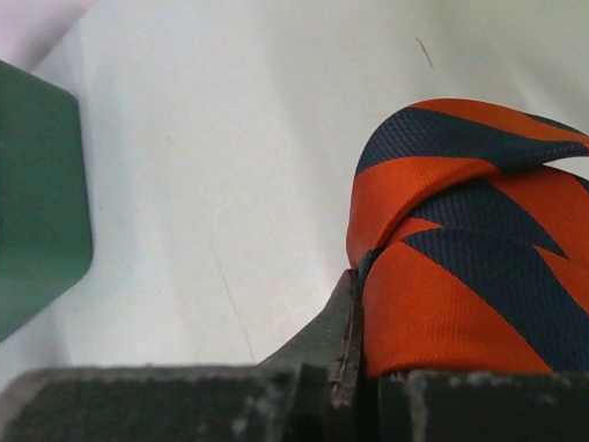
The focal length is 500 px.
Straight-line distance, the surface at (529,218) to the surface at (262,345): 262 millimeters.
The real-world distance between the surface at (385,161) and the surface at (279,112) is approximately 258 millimeters.
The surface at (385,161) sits 116 millimeters from the camera.
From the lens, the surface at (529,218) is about 93 millimeters away.
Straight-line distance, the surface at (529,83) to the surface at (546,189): 176 millimeters.
